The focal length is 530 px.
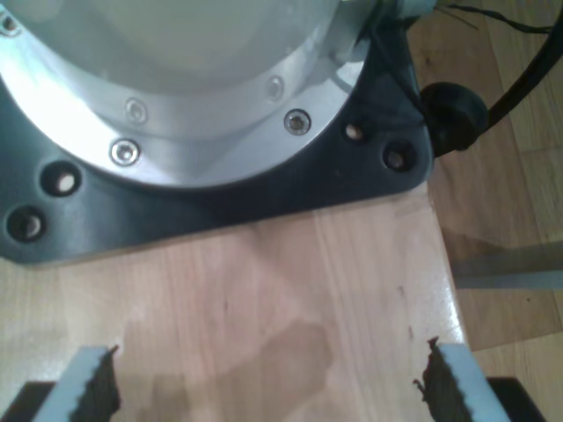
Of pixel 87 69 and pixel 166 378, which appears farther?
pixel 166 378

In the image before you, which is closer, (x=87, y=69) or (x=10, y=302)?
(x=87, y=69)

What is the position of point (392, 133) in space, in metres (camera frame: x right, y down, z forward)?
(0.038, -0.028, 0.186)

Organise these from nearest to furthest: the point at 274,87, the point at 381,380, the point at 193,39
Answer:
1. the point at 193,39
2. the point at 274,87
3. the point at 381,380

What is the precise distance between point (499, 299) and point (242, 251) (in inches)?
31.92

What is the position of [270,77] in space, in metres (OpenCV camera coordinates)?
(-0.003, -0.038, 0.148)

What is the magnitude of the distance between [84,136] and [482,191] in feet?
2.94

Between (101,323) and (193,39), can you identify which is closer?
(193,39)

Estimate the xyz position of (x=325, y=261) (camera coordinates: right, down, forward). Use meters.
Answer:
(0.014, 0.016, 0.182)

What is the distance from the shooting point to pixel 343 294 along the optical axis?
0.18 metres

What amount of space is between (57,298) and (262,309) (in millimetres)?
65

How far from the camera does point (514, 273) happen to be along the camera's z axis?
39.6 centimetres

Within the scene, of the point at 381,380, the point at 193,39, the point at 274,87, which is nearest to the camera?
the point at 193,39

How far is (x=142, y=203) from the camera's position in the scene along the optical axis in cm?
17.5

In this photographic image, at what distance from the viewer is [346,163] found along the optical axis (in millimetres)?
183

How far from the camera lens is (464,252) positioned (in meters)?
0.94

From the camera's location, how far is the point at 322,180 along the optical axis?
18.2cm

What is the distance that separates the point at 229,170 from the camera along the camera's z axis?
16.8cm

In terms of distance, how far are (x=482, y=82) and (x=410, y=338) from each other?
0.95 metres

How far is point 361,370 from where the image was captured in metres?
0.18

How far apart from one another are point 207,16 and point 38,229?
0.10 meters

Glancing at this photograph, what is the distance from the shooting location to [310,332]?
0.18 metres
